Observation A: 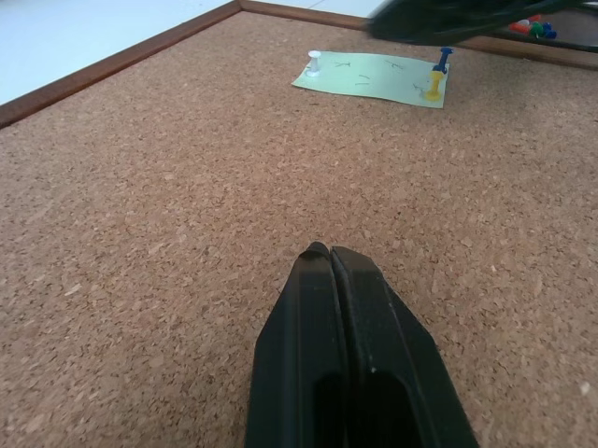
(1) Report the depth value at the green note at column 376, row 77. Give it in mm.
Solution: 196 millimeters
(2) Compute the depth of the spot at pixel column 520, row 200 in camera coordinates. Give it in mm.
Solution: 128 millimeters
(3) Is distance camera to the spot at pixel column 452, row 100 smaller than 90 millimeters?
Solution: no
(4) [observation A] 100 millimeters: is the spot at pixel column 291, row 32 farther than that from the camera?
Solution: yes
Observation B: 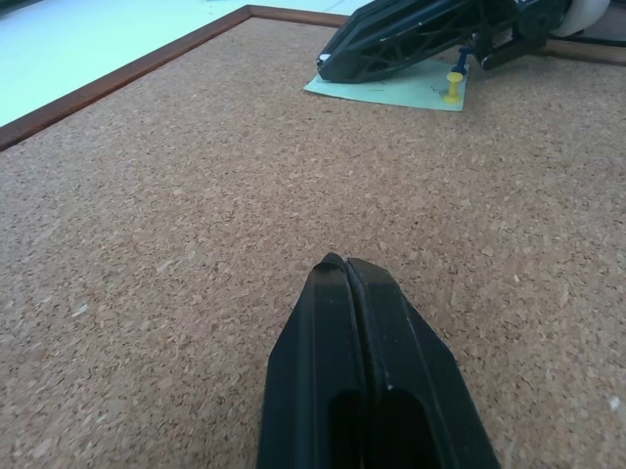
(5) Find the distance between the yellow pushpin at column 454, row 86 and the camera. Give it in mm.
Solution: 172 millimeters
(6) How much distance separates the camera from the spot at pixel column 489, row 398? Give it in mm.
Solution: 86 millimeters
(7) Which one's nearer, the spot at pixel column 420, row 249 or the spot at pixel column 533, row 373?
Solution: the spot at pixel column 533, row 373
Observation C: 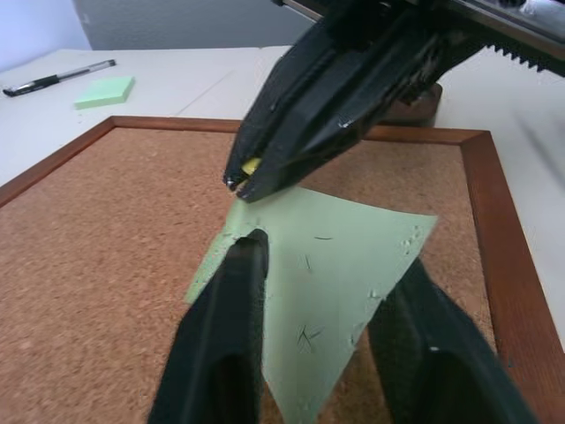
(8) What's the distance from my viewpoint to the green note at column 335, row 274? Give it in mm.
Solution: 94 millimeters
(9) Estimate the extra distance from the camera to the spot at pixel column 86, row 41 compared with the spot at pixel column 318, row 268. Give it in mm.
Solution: 597 millimeters
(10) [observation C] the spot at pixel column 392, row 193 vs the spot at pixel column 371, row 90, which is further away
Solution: the spot at pixel column 392, row 193
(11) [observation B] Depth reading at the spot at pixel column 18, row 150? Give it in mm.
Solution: 173 millimeters
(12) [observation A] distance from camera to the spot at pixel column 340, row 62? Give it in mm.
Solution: 211 millimeters
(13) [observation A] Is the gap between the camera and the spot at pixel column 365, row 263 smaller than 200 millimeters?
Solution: yes
